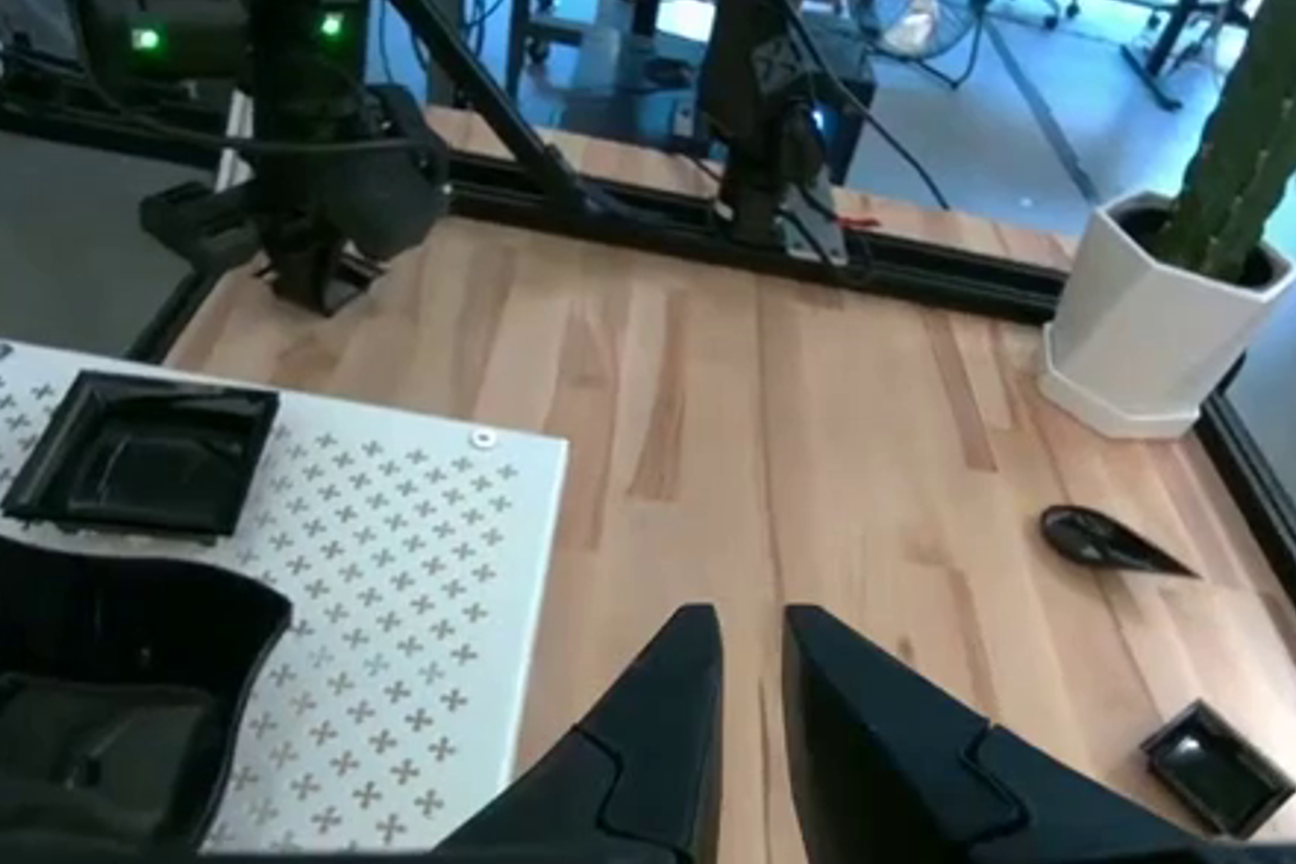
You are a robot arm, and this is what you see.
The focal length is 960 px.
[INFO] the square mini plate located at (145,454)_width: 6 centimetres
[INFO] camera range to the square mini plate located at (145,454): 30 centimetres
